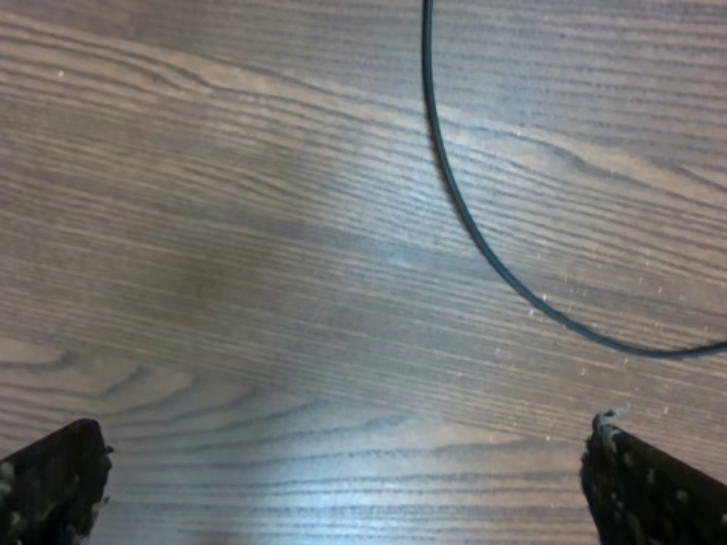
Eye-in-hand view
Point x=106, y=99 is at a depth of 242 mm.
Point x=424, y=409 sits 272 mm from the camera.
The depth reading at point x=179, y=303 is 256 mm.
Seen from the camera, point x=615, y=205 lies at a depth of 267 mm.
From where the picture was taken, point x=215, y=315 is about 258 mm away.
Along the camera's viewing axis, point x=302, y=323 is 262 mm out.
